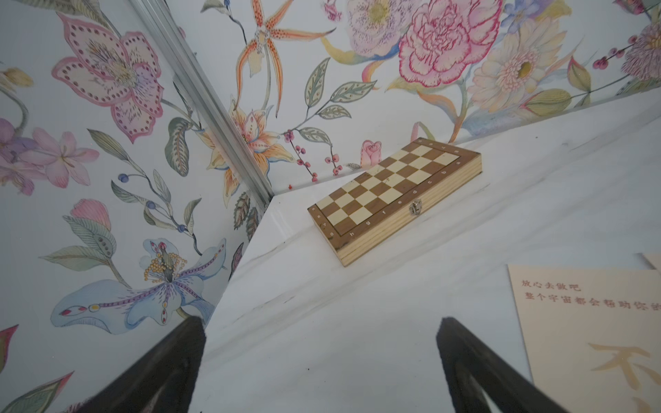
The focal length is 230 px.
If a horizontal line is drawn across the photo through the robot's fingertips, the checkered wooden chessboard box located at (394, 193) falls above it.
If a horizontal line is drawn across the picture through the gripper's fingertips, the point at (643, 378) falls below it.
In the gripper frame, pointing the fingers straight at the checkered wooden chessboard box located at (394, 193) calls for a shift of 9.5 cm right and 5.0 cm down.
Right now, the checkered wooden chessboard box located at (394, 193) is 25.8 cm from the gripper tips.
